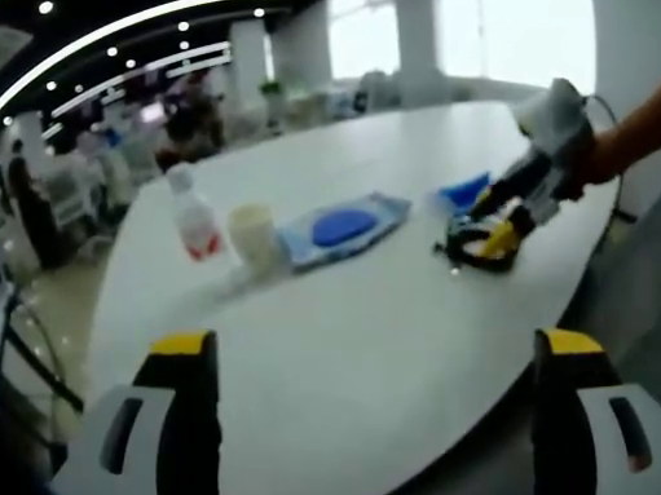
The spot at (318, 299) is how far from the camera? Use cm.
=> around 33.5 cm
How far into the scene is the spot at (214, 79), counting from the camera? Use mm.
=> around 4777 mm
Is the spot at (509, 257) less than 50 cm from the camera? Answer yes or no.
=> yes
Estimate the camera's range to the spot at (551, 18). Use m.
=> around 1.064 m
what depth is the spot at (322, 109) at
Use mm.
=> around 3066 mm
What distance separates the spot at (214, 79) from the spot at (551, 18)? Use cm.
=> around 599.9 cm
